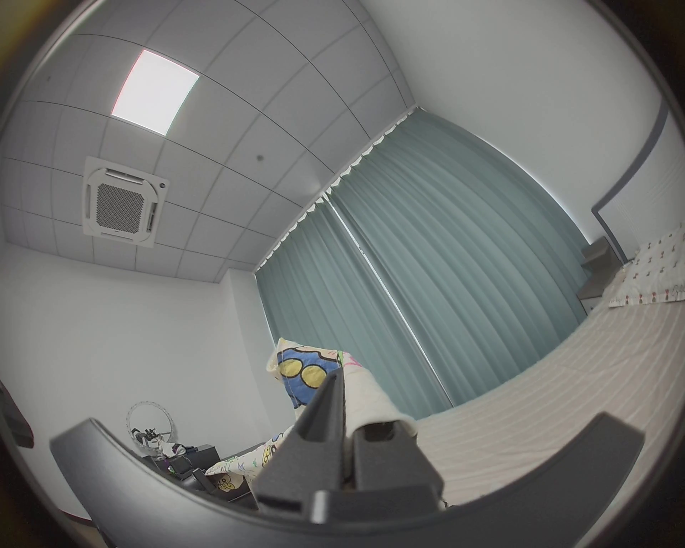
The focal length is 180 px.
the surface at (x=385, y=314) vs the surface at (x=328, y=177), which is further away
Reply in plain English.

The surface at (x=328, y=177).

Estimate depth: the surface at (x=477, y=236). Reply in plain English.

I'd estimate 4.0 feet.

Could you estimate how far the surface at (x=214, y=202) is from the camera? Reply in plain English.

Approximately 5.4 feet.

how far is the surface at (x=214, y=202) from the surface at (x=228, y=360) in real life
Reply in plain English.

Close to 6.3 feet.

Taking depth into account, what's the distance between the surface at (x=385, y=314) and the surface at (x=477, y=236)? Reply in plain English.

I get 3.3 feet.

